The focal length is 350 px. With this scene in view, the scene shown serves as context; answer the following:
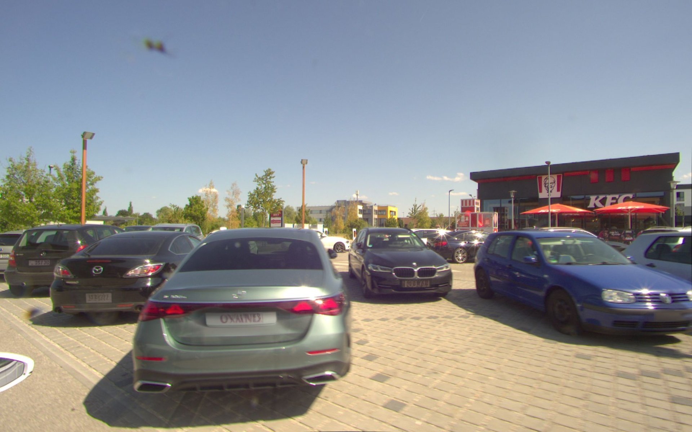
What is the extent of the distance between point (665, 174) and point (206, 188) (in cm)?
5640

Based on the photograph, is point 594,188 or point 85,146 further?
point 594,188

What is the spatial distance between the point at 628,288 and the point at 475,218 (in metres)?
25.2

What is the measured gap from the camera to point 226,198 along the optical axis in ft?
194

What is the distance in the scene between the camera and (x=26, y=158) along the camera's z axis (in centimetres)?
1709

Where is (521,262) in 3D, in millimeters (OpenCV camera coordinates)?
(3139, 683, 6352)

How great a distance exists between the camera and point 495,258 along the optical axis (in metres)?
7.13

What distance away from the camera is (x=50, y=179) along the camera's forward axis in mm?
16880

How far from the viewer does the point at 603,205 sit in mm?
28924

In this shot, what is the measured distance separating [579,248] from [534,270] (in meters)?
1.68

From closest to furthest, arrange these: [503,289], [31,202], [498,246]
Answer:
[503,289]
[498,246]
[31,202]

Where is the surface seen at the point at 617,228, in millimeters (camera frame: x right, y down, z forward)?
(21768, 421, 28423)

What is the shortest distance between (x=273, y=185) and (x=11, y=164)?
15432 millimetres

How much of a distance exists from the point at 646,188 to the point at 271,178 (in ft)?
96.5

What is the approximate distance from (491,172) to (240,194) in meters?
41.7

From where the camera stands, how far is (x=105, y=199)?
19.3m

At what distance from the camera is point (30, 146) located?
55.4ft

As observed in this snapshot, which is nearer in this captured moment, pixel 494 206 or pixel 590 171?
pixel 590 171

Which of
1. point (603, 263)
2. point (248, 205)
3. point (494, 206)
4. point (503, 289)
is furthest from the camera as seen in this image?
point (494, 206)

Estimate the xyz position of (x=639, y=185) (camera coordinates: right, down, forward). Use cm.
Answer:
(2282, -275, 2758)

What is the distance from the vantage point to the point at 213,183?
58.8 m

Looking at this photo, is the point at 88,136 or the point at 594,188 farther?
the point at 594,188

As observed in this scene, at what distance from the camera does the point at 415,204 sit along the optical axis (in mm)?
48160
